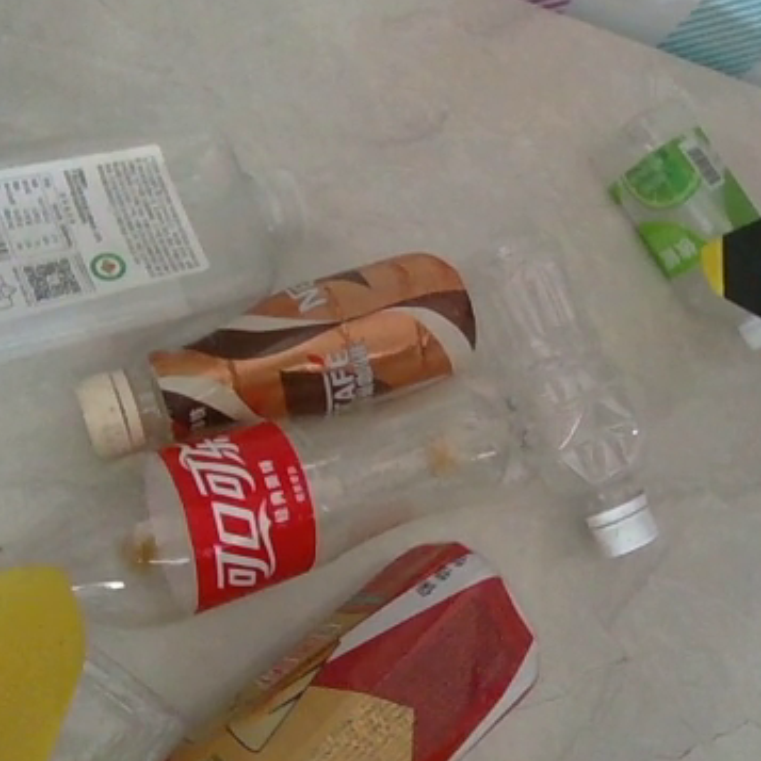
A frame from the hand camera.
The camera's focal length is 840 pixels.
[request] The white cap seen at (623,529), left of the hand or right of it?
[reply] Right
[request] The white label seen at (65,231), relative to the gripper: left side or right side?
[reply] Left
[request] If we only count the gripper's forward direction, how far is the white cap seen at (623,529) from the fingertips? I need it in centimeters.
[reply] 23.7 cm
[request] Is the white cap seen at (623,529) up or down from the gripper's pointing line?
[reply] Down
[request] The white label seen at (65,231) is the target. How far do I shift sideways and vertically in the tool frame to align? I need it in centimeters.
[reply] Left 16.2 cm; down 4.5 cm
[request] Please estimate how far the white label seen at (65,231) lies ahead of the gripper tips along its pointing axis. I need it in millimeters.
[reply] 227 mm
